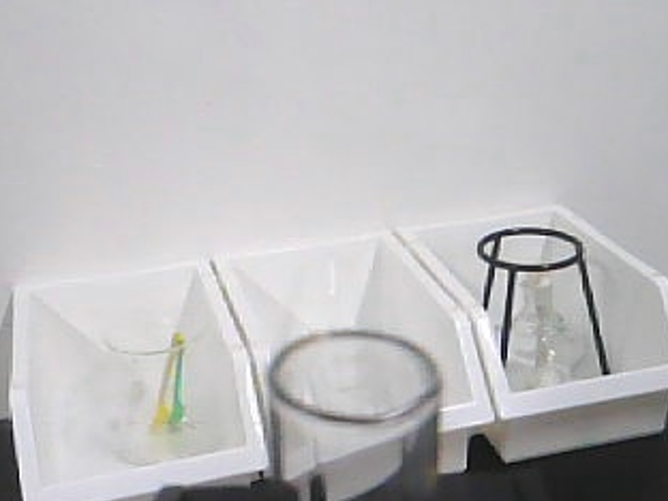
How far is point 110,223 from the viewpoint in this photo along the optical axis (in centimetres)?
83.7

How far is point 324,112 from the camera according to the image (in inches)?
33.54

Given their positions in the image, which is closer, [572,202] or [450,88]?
[450,88]

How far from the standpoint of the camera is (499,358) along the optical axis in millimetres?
733

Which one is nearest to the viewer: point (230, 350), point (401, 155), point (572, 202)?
point (230, 350)

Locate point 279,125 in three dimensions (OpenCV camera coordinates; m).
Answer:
(-0.043, -0.099, 0.846)

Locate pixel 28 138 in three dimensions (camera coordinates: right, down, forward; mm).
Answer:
(-227, -83, 797)

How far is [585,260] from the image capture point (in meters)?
0.85

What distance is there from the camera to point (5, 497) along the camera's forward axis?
0.76 metres

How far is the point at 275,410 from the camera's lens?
0.11 meters

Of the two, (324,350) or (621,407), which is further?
(621,407)

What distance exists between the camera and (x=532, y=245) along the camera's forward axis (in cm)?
83.4

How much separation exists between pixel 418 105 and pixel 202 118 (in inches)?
6.99

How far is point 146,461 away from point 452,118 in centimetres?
37.1

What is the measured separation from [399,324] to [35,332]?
279 mm

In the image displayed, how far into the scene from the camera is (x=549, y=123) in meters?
0.91

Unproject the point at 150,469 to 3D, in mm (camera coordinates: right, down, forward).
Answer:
(-116, 140, 668)

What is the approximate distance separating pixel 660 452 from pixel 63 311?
1.534ft

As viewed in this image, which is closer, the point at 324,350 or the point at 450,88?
the point at 324,350

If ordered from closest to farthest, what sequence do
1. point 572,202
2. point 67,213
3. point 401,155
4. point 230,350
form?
point 230,350
point 67,213
point 401,155
point 572,202

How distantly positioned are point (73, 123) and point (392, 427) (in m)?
0.74

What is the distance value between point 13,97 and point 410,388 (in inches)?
28.76

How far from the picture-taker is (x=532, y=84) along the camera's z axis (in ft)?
2.93
